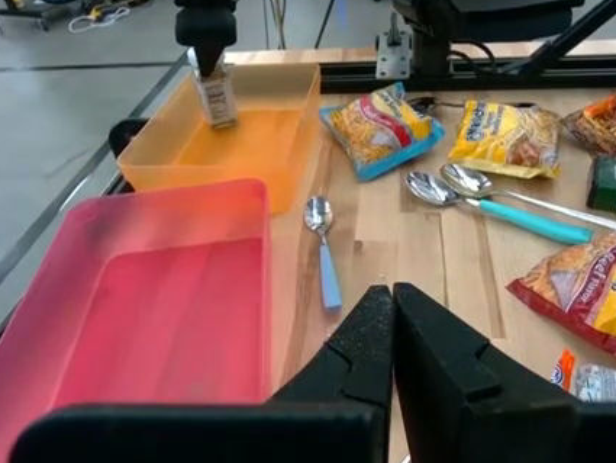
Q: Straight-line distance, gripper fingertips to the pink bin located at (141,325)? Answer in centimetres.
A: The pink bin located at (141,325) is 36.5 cm away.
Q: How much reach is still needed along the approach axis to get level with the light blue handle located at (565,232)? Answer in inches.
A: 12.4 in from the fingertips.
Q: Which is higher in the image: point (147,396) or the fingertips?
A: In the image, the fingertips appear higher than point (147,396).
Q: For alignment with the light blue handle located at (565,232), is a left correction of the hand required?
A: no
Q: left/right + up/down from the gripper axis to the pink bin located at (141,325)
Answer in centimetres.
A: The alignment correction needed for the pink bin located at (141,325) in the gripper frame is 19.2 cm to the left and 17.2 cm down.
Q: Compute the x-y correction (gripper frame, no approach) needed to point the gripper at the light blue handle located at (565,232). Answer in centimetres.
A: To line the gripper up with the light blue handle located at (565,232) in its own frame, it should move 19.5 cm to the right and 10.6 cm down.
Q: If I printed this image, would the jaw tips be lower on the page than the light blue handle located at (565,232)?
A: Yes.
